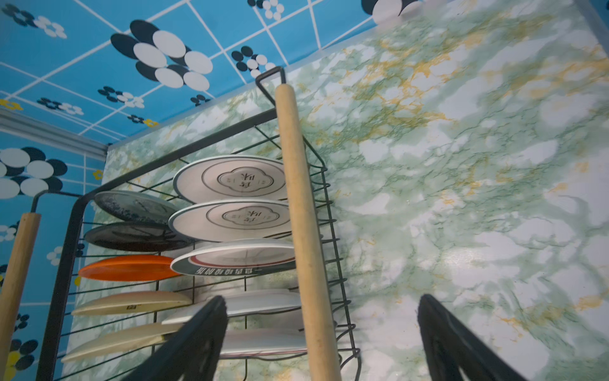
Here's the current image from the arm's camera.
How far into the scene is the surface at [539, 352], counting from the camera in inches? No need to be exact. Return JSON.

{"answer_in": 9}

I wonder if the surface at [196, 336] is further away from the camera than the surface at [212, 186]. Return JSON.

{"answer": false}

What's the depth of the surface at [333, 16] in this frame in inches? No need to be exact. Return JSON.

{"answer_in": 17}

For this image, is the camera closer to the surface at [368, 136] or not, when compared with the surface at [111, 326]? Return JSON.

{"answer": true}

